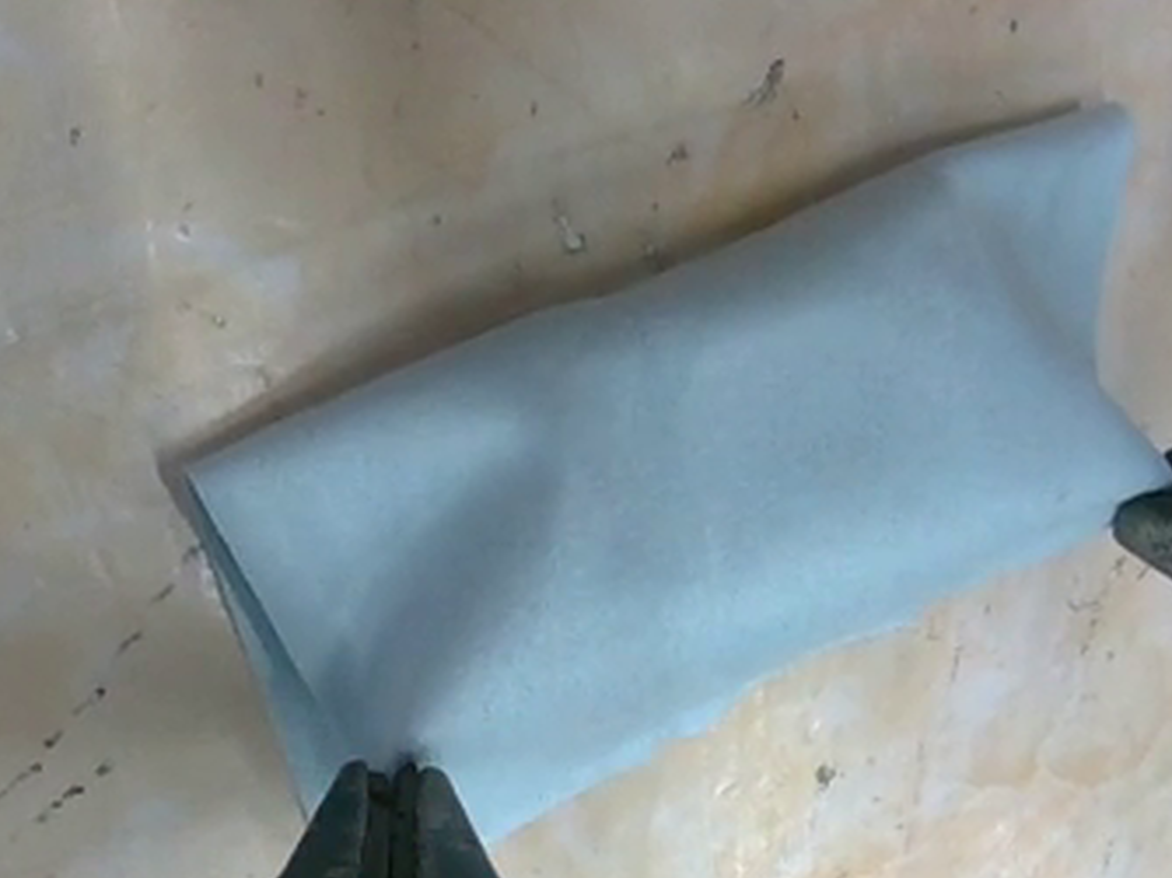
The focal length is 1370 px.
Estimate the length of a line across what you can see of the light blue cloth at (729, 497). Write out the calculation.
Physical size ≈ 4.8 cm
Opposite edges: (642, 287), (796, 655)
Size in pixels = √((796 - 642)² + (655 - 287)²) = 399 px
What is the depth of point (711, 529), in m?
0.154
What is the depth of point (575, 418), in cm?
14.7
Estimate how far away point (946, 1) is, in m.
0.167
